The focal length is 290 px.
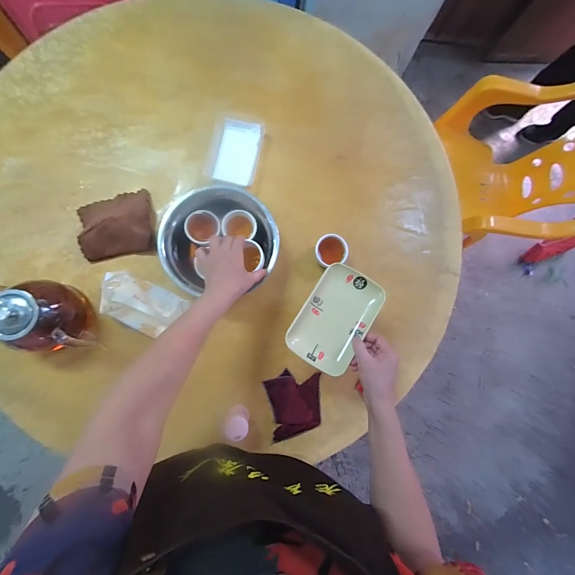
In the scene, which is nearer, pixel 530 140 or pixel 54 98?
pixel 54 98

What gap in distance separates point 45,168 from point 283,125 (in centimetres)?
54.7

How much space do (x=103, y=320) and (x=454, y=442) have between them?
1.584 m

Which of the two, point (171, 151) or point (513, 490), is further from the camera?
point (513, 490)

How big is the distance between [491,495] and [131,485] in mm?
1763

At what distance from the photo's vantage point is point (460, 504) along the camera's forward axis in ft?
4.485

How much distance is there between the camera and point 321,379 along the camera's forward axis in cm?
63.9

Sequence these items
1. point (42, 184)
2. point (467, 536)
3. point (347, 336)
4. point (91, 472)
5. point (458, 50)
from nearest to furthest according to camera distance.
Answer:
point (91, 472)
point (347, 336)
point (42, 184)
point (467, 536)
point (458, 50)

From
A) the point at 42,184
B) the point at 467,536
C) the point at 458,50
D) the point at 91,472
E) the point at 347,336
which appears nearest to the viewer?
the point at 91,472

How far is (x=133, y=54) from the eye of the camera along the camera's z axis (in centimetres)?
68.3

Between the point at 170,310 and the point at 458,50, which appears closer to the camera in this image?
the point at 170,310

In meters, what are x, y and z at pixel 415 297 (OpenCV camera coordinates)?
(0.305, 0.023, 0.684)

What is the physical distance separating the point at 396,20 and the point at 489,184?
76.4cm

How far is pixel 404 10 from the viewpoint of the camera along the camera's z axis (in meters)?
1.124

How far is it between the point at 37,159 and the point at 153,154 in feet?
0.824

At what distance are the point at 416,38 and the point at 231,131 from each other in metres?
1.127

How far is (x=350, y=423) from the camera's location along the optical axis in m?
0.625

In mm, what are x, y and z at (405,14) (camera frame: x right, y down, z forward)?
(470, -1085, 1136)

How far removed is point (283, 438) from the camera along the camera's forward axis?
1.983 ft

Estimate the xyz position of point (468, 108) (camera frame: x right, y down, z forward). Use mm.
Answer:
(674, -667, 1066)

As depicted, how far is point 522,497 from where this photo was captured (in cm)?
134.8

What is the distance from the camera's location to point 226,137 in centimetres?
66.0

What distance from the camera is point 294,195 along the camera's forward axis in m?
0.688
